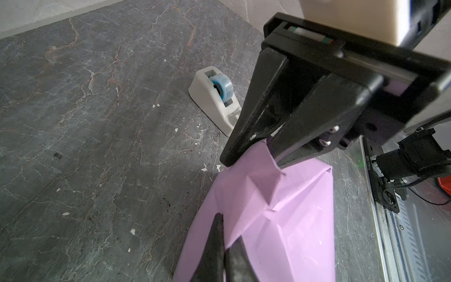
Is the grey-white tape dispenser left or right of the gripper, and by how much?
Left 0.015m
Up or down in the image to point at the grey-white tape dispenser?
Up
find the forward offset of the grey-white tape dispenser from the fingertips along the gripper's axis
Around 0.204m
